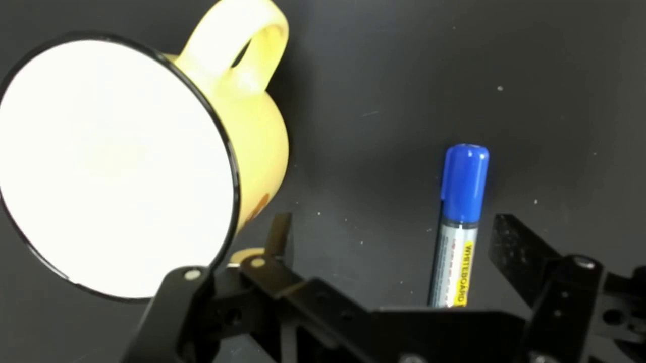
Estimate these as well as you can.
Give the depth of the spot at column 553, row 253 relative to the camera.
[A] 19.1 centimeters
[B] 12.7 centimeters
B
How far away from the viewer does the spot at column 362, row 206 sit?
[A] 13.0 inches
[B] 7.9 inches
B
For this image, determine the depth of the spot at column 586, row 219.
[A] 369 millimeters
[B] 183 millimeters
B
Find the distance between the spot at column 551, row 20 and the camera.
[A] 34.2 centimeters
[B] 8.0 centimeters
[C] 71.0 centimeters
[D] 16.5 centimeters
D
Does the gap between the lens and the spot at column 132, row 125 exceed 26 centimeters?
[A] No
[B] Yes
A
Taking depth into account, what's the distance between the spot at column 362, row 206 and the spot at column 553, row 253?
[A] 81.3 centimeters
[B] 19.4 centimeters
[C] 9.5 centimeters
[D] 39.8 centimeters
C
